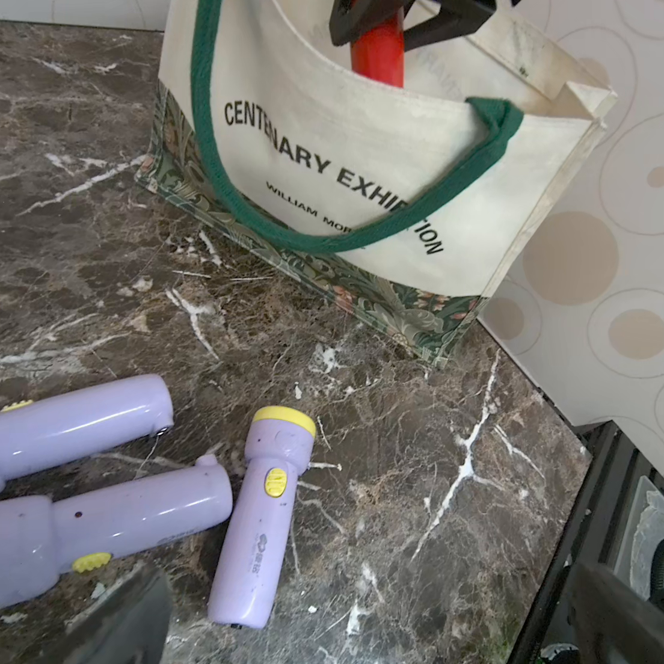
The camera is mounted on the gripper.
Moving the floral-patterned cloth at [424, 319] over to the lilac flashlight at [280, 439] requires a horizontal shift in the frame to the left.
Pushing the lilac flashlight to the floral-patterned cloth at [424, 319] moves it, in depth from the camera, farther
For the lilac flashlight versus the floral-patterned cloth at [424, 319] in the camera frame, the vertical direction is down.
